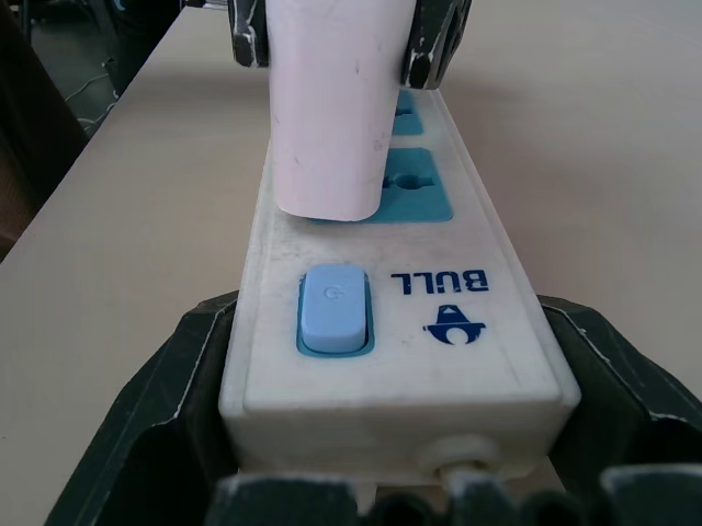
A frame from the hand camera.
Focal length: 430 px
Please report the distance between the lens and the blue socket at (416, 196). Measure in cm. 10.2
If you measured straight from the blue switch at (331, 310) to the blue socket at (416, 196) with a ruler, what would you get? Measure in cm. 4.2
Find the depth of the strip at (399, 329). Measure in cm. 7.4
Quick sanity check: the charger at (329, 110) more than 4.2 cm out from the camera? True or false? true
